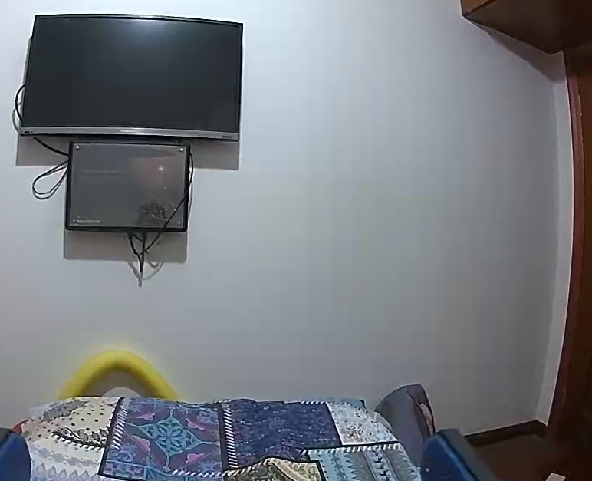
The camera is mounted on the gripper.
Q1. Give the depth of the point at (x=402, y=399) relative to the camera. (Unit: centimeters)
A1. I'd estimate 166.7 centimeters.

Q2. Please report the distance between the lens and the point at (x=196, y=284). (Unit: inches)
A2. Depth: 61.7 inches.

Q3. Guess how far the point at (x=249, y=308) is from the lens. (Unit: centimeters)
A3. I'd estimate 163.1 centimeters.

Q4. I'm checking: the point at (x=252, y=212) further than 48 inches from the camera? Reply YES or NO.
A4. YES.

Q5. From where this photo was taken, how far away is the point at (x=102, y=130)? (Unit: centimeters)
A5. Estimated at 138.2 centimeters.

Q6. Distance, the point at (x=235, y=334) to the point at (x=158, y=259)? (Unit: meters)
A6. Roughly 0.374 meters.

